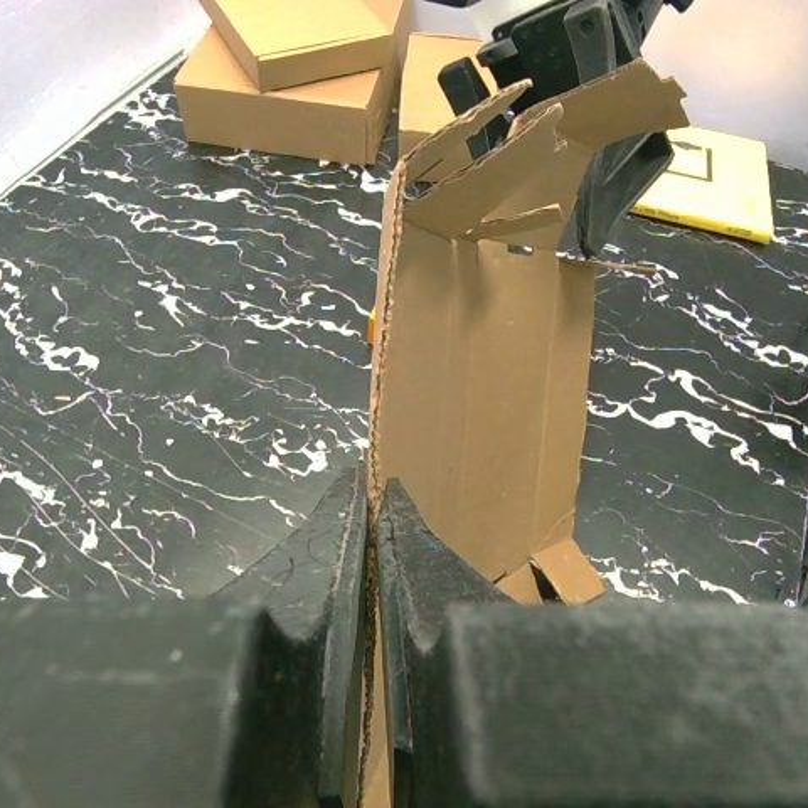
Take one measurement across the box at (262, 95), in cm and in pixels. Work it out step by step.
Real size ≈ 19.9 cm
Endpoints: (175, 79), (385, 118)
Apparent size = √((385 - 175)² + (118 - 79)²) = 214 px
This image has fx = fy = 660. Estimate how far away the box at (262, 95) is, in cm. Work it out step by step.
Distance from the camera = focal length · real size / apparent size = 660 · 19.9 / 214 = 61.4 cm
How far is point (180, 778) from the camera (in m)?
0.029
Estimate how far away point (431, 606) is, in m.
0.077
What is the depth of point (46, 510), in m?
0.421
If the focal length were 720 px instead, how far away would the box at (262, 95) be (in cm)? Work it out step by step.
Distance from the camera = focal length · real size / apparent size = 720 · 19.9 / 214 = 67.0 cm
